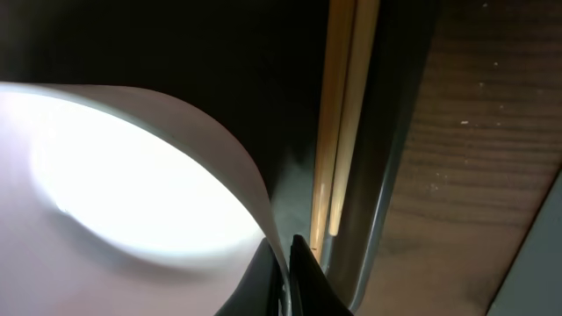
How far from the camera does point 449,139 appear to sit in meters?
0.111

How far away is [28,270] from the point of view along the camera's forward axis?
0.122 meters

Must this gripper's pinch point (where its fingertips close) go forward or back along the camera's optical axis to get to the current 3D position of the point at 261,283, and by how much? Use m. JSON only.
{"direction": "back", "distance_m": 0.030}

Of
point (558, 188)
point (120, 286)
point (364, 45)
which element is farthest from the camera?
point (120, 286)

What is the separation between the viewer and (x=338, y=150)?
0.108 m

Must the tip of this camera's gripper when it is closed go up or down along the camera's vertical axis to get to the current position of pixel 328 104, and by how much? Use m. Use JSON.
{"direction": "up", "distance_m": 0.053}

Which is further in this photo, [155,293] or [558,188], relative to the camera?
[155,293]

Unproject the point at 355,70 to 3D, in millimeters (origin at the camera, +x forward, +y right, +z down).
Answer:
(94, 25, -29)

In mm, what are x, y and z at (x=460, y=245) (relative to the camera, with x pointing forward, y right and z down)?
(134, 86, 42)

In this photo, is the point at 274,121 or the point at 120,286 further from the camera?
the point at 120,286

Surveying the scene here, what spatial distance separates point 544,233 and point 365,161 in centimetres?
8.7

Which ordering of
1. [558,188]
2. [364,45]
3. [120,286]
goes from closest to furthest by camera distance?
[364,45], [558,188], [120,286]

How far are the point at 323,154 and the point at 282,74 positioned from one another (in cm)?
3.3

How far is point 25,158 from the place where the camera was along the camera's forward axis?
118mm

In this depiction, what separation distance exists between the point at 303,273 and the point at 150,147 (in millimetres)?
80

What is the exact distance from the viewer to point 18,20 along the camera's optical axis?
0.309ft

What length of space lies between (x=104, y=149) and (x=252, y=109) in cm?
6.5

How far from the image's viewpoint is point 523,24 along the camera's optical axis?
9.2cm

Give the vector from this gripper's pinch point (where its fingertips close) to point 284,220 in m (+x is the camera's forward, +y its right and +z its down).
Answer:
(0.033, 0.003, -0.006)

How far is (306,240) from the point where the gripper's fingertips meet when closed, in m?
0.038

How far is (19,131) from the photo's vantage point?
0.112 m

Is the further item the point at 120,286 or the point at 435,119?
the point at 120,286

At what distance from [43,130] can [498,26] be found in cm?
17.1

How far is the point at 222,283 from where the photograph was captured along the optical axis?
138 mm

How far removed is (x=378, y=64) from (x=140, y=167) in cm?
10.2

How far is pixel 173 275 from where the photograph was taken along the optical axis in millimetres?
143

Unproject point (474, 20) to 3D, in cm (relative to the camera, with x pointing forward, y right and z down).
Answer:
(9.2, 6.4, -4.4)
